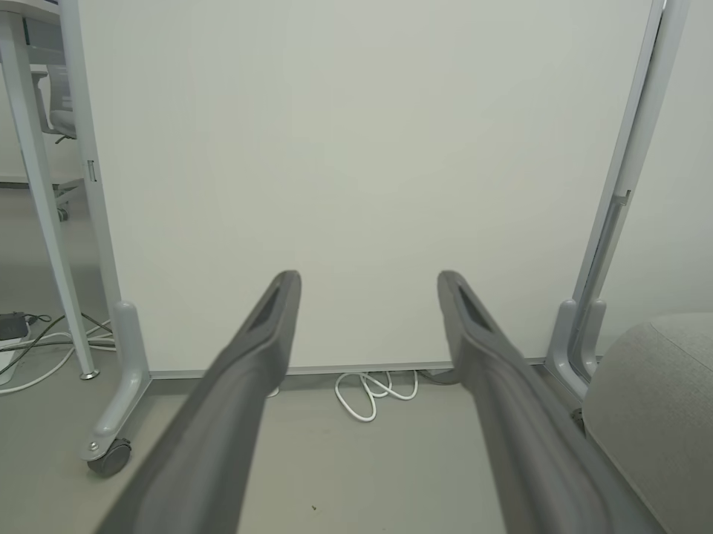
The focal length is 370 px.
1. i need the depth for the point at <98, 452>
64.2 centimetres
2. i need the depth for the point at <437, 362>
86.5 centimetres
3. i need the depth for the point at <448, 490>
65.2 centimetres
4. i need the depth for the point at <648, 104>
65.9 centimetres
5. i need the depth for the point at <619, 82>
63.9 centimetres
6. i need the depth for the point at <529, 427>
6.0 centimetres
